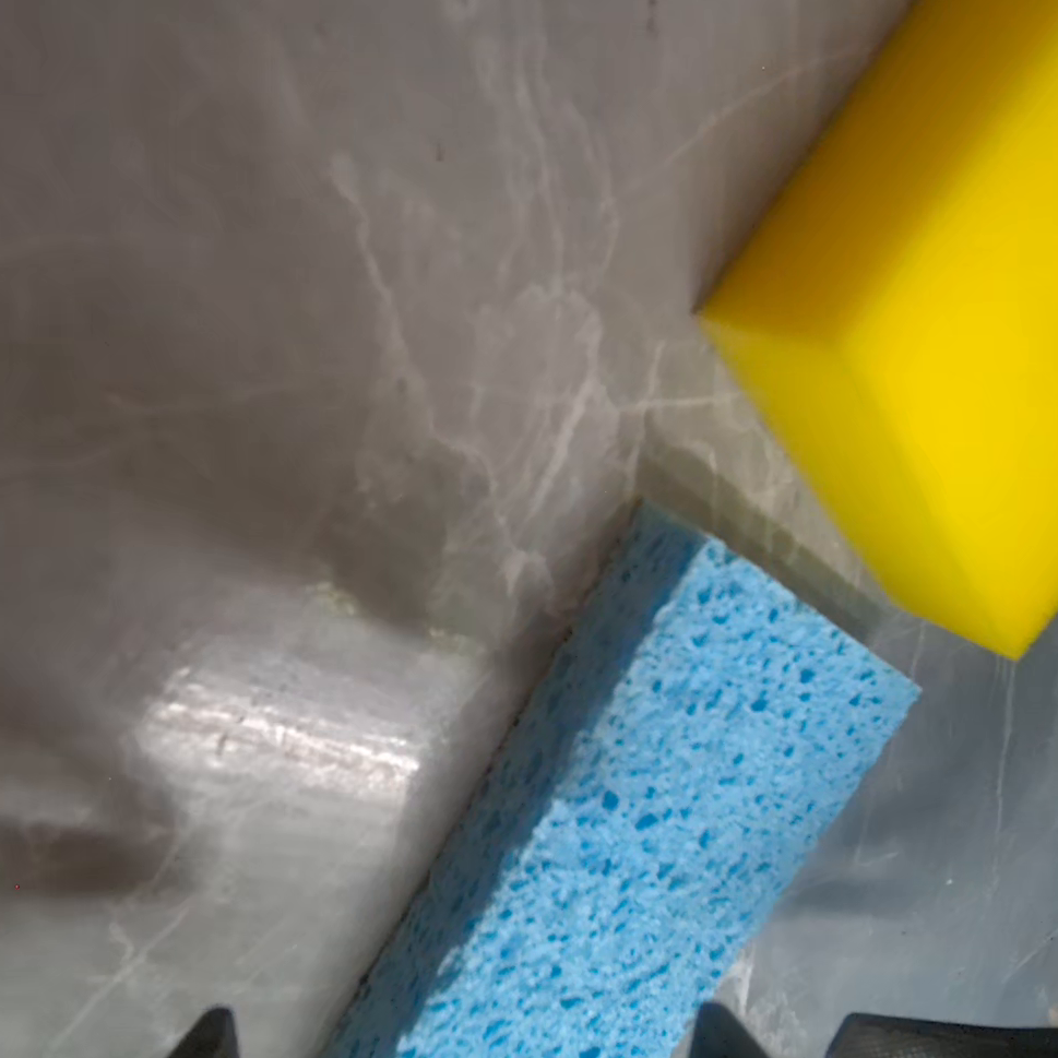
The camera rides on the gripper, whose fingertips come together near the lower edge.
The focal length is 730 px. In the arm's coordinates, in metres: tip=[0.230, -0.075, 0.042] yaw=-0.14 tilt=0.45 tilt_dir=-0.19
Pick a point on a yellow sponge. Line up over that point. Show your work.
Yellow sponge: at (999, 299)
Where the gripper would land: (367, 863)
Offset right in the image ≈ 0.078 m
Offset up in the image ≈ 0.081 m
Image right, in the arm's axes = (cos(yaw), sin(yaw)) = (cos(-0.14), sin(-0.14)) = (0.990, -0.140)
Image up, in the arm's axes = (-sin(yaw), cos(yaw)) = (0.140, 0.990)
Move = offset right × image right + offset up × image up = 0.078 × (0.990, -0.140) + 0.081 × (0.140, 0.990) = (0.089, 0.069) m
Goal = tip + move = (0.230, -0.075) + (0.089, 0.069) = (0.319, -0.006) m
Length of the move = √(0.089² + 0.069²) = 0.113 m
Lined up already (within 0.02 m)? 0.113 ≥ 0.02, so no
